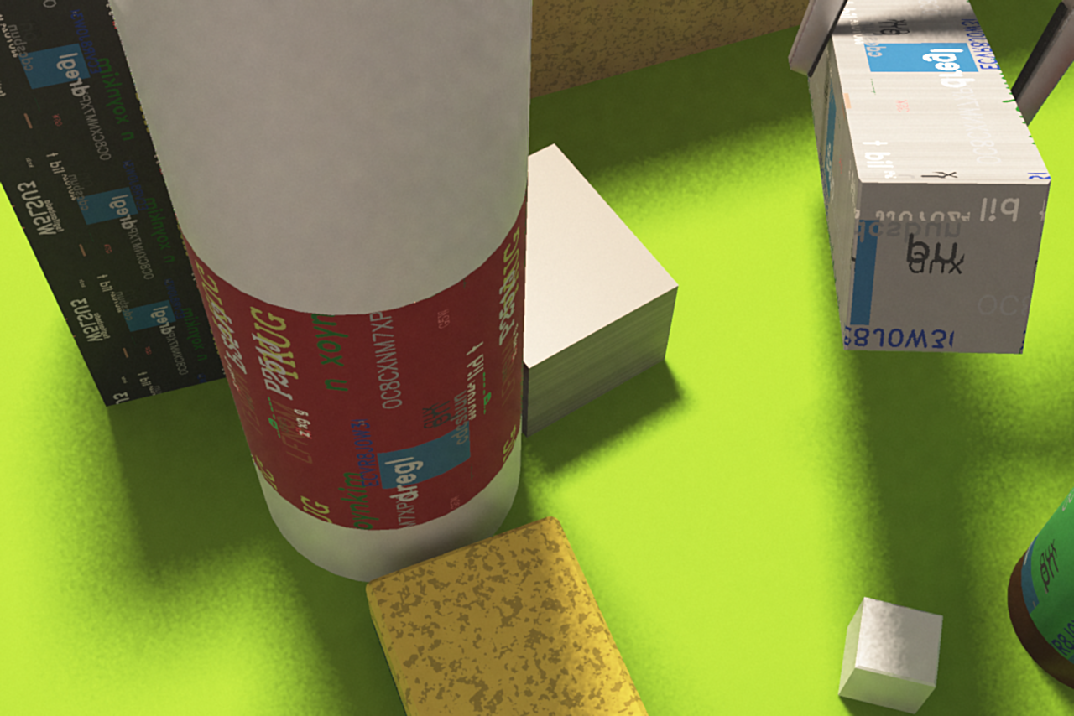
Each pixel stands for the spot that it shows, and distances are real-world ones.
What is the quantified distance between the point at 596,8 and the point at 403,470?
0.764 ft

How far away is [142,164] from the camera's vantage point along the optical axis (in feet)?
1.291

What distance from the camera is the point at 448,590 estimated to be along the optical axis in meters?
0.420

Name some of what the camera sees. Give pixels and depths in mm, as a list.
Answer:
- block (891, 656): 416 mm

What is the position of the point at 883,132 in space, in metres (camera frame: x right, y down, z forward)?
(0.083, -0.054, 0.333)

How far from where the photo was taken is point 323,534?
43.0 centimetres

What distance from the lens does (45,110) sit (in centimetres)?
36.6

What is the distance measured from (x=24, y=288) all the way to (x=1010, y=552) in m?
0.361

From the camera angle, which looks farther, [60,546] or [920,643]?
[60,546]

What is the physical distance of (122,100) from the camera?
37.1 cm

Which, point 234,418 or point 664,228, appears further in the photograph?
point 664,228

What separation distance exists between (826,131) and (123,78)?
19.6cm

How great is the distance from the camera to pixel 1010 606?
1.478ft

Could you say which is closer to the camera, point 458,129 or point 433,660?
point 458,129

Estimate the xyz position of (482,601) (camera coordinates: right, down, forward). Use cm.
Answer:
(-1.6, 7.3, 41.8)

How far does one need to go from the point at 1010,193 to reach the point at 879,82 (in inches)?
2.53

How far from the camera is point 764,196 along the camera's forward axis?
544mm

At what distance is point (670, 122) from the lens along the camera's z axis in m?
0.563
